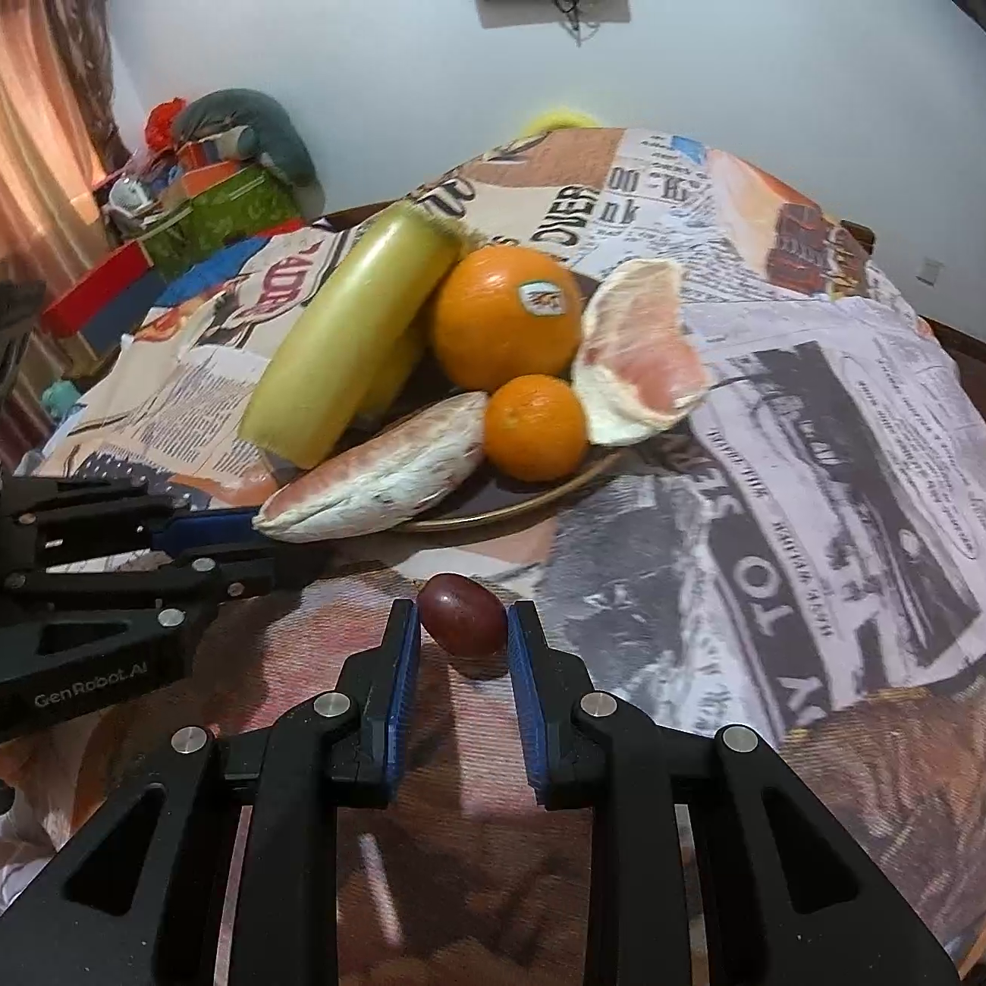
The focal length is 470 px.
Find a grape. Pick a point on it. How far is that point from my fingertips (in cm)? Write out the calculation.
Where the fingertips would meet: pixel (461, 633), depth ≈ 12.9 cm
Grape: pixel (463, 613), depth ≈ 11.9 cm
Ahead = object depth - fingertip depth = 11.9 - 12.9 = -1.0 cm
Right of the fingertips ≈ 0.0 cm
Down from the fingertips ≈ -0.8 cm
Straight-line distance = sqrt(ahead^2 + right^2 + down^2) = sqrt((-1.0)^2 + 0.0^2 + (-0.8)^2) = 1.3 cm
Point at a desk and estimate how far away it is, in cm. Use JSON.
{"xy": [852, 486], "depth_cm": 14.6}
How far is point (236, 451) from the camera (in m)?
0.222
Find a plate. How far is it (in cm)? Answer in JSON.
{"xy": [533, 497], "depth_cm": 15.3}
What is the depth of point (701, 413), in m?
0.179
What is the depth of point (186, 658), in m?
0.101
